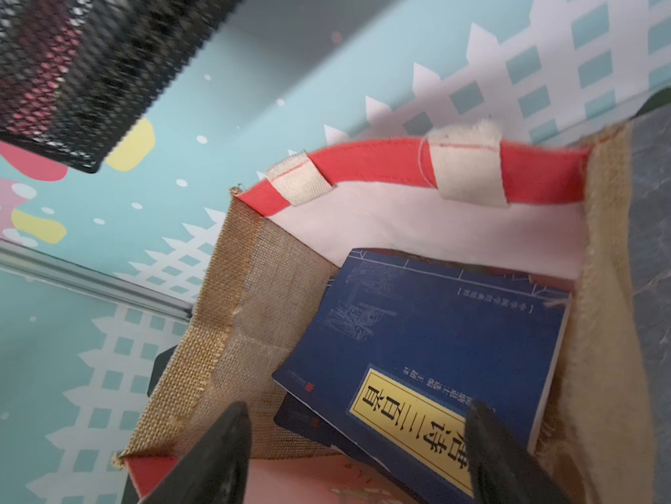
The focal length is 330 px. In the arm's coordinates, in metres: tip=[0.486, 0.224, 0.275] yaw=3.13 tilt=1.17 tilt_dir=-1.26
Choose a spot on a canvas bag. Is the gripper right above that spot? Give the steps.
Canvas bag: at (457, 195)
Where the gripper would land: (554, 464)
Offset right in the image: about 0.026 m (as if seen from straight overhead; perspective puts the point's pixel left of the landing spot)
Offset up in the image: about 0.105 m
Image right, in the arm's axes = (cos(yaw), sin(yaw)) = (cos(3.13), sin(3.13)) = (-1.000, 0.012)
Image up, in the arm's axes = (-sin(yaw), cos(yaw)) = (-0.012, -1.000)
Move = offset right * image right + offset up * image up = 0.026 * (-1.000, 0.012) + 0.105 * (-0.012, -1.000) = (-0.027, -0.105) m
Goal = tip + move = (0.486, 0.224) + (-0.027, -0.105) = (0.459, 0.119) m
Distance to move = sqrt((-0.027)^2 + (-0.105)^2) = 0.108 m
Lined up (within 0.02 m)? 0.108 >= 0.02, so no
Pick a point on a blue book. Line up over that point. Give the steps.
Blue book: at (424, 337)
Where the gripper would land: (554, 464)
Offset right in the image: about -0.039 m
Offset up in the image: about 0.068 m
Image right, in the arm's axes = (cos(yaw), sin(yaw)) = (cos(3.13), sin(3.13)) = (-1.000, 0.012)
Image up, in the arm's axes = (-sin(yaw), cos(yaw)) = (-0.012, -1.000)
Move = offset right * image right + offset up * image up = -0.039 * (-1.000, 0.012) + 0.068 * (-0.012, -1.000) = (0.038, -0.068) m
Goal = tip + move = (0.486, 0.224) + (0.038, -0.068) = (0.524, 0.156) m
Distance to move = sqrt(0.038^2 + (-0.068)^2) = 0.078 m
Lined up to begin with (within 0.02 m)? 0.078 >= 0.02, so no
